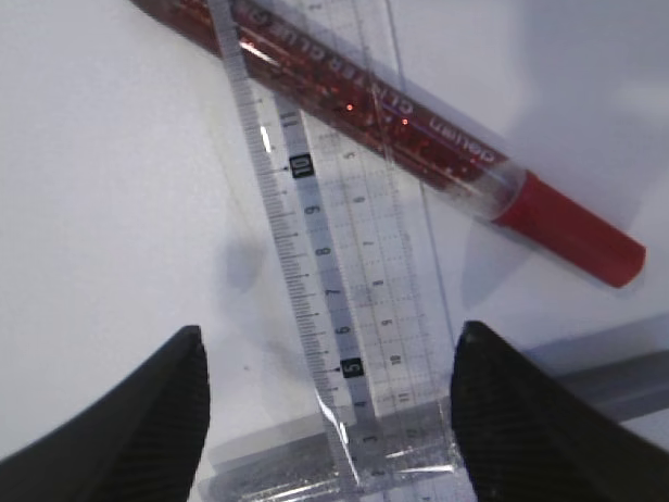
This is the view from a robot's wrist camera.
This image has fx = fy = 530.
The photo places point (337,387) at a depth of 13.3 cm.
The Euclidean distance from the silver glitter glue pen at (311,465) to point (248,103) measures 9.5 cm.
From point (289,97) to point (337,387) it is 7.0 cm.
